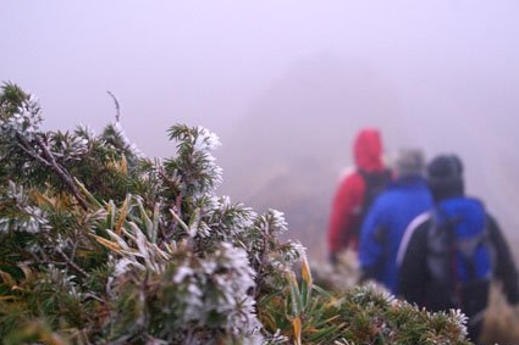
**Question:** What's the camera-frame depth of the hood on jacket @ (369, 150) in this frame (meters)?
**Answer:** The camera is 3.566 meters from the hood on jacket @ (369, 150).

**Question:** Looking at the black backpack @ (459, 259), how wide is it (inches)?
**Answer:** Probably around 11.1 inches.

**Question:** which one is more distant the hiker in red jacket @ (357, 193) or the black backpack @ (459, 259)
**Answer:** The hiker in red jacket is more distant.

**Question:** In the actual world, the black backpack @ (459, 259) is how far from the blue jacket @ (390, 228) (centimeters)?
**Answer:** Approximately 41.3 centimeters.

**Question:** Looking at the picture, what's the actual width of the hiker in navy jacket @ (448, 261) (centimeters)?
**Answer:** Maybe 50.5 centimeters.

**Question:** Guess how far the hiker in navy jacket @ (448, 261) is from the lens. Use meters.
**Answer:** The depth is 2.837 meters.

